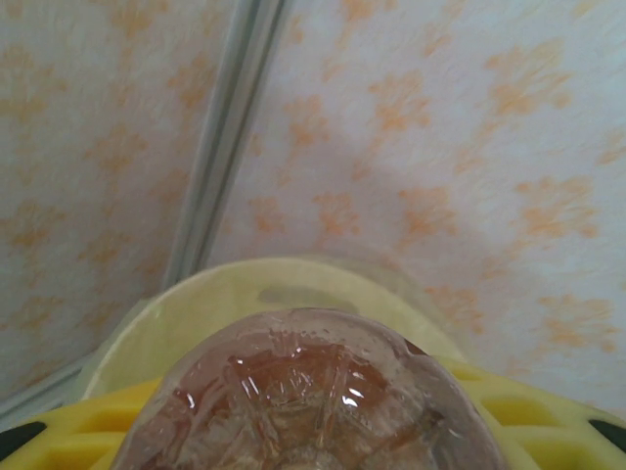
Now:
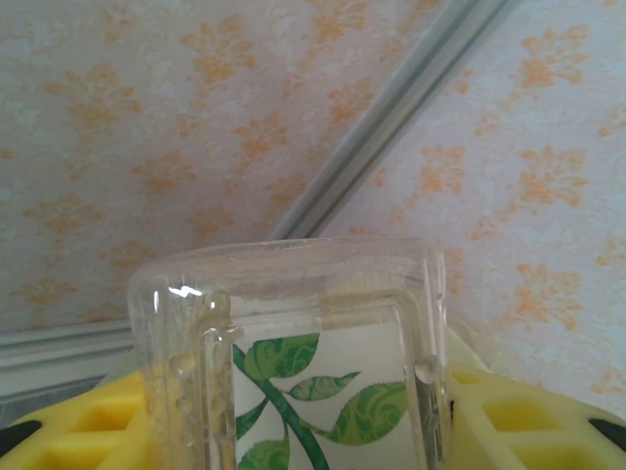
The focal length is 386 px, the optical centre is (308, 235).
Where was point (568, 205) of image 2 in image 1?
[420, 125]
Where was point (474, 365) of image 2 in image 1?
[383, 296]
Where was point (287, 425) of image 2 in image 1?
out of view
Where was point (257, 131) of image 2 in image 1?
[109, 147]
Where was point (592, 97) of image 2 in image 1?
[408, 18]
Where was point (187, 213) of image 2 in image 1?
[76, 250]
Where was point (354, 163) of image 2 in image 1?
[225, 139]
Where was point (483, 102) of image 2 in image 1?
[320, 45]
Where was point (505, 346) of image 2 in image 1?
[409, 264]
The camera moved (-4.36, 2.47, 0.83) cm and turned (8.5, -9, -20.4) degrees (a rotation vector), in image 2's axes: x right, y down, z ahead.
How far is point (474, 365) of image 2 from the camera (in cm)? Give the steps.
Same point in image 1: (383, 296)
Lens distortion: small
Without the rotation = (383, 296) rotated by (-8.5, 9, 20.4) degrees = (412, 395)
Disparity in x = 412 - 474 = -62 px
Pixels from centre = 412 - 308 = 104 px
Depth = (focal length × move right - pixels from centre × move ahead) / disparity = (386 × (-4.36) - 104 × 0.83) / (-62) = (-1682.96 - 86.32) / (-62) = -1769.28 / (-62) = 28.5 cm
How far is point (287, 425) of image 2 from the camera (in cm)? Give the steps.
Same point in image 1: out of view, so can't triangulate
Depth by eye ≈ 6.6 cm
